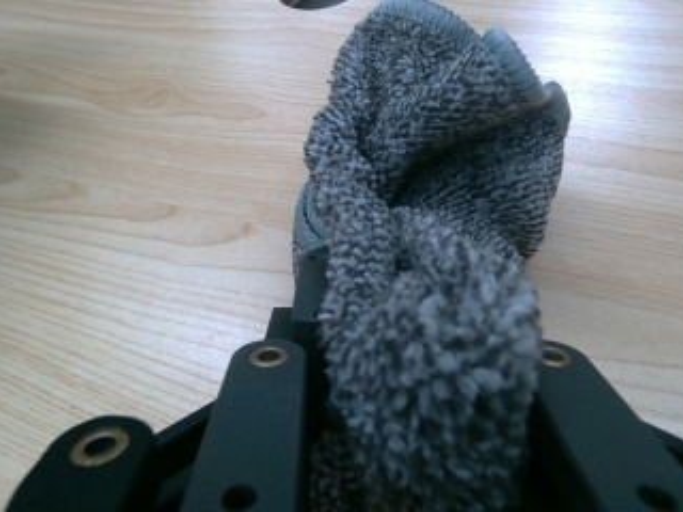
distance from camera to pixel (171, 340)? -> 0.150 m.
distance from camera to pixel (244, 353)? -> 0.077 m.
distance from camera to pixel (321, 30)? -> 0.232 m.
distance from camera to pixel (523, 408)? -> 0.064 m.
